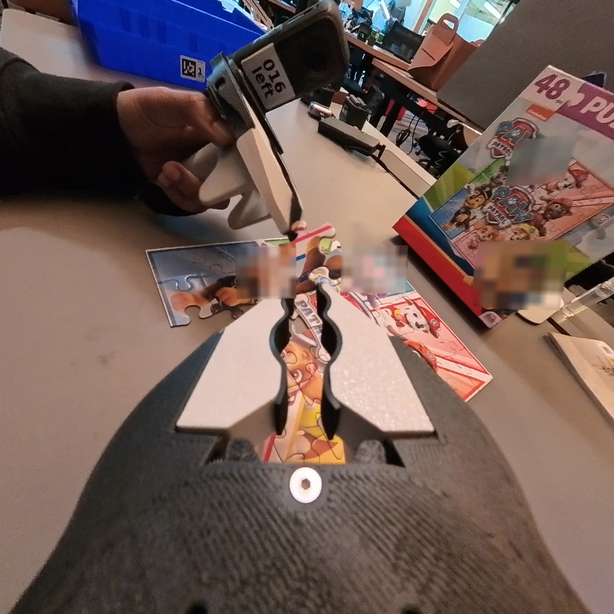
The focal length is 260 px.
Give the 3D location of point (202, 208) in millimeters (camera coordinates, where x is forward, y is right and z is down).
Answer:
(225, -91, -86)

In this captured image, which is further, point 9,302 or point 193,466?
point 9,302

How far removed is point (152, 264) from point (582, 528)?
39.0cm

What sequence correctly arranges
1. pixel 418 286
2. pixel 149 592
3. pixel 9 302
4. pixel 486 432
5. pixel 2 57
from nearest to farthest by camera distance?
pixel 149 592 → pixel 486 432 → pixel 9 302 → pixel 2 57 → pixel 418 286

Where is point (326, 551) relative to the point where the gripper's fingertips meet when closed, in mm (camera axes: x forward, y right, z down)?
(-111, 3, 54)

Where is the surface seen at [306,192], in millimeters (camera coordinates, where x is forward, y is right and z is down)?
(373, -1, -165)

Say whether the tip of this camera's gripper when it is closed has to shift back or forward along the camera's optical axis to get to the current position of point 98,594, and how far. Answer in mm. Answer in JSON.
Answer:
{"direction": "back", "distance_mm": 115}

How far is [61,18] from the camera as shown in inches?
18.20

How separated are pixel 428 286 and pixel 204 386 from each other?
0.322 metres

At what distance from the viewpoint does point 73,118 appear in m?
0.187

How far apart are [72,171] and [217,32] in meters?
0.400

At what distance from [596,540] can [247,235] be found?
0.383 m

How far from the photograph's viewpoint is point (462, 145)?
1688mm

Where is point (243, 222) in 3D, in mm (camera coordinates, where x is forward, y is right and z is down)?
(198, -49, -65)

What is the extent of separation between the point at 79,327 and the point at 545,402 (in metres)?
0.417

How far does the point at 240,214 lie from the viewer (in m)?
0.202

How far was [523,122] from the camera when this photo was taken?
0.275 meters

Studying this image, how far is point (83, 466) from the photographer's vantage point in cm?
12.6

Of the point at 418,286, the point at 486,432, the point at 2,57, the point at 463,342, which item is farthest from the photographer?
the point at 418,286

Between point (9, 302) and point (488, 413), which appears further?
point (488, 413)

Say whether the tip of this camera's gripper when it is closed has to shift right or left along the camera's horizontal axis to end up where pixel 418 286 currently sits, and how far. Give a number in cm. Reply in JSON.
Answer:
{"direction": "right", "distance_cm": 14.0}

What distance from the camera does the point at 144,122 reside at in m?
0.195

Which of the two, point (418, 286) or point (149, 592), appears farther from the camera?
point (418, 286)

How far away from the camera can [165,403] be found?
69 mm

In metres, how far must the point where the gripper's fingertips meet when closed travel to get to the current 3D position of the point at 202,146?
0.157

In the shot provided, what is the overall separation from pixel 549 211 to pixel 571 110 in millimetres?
97

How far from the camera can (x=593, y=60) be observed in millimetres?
290
